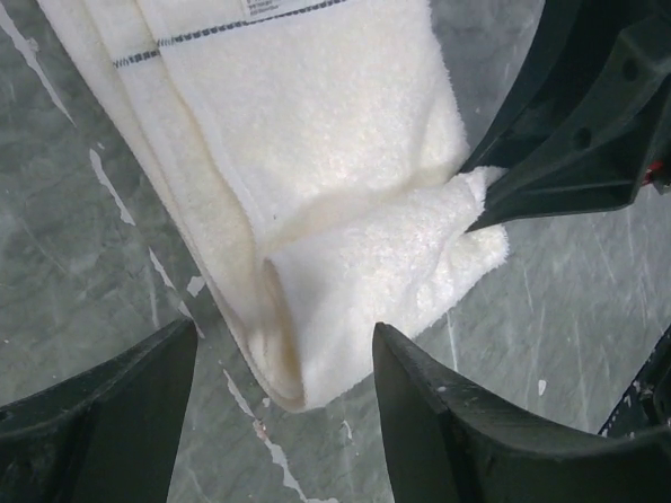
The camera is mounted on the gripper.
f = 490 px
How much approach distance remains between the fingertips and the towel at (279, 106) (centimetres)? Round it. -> 10
